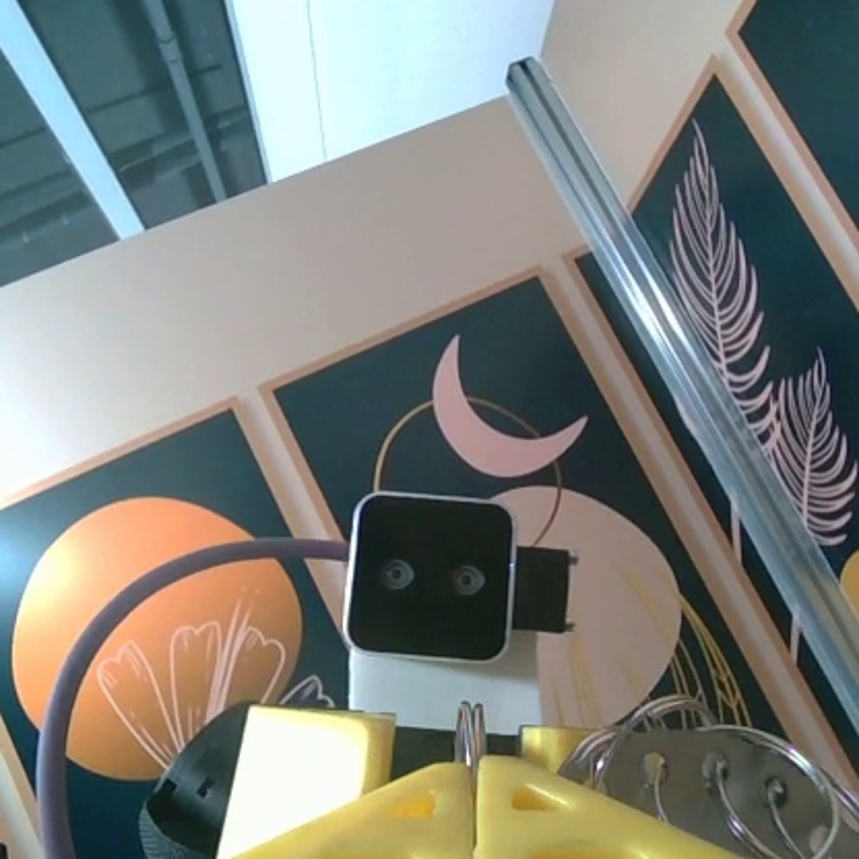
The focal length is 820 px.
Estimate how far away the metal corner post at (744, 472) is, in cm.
82.0
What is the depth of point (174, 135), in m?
2.685
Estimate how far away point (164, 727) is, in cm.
75.2
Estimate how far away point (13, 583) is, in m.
0.759
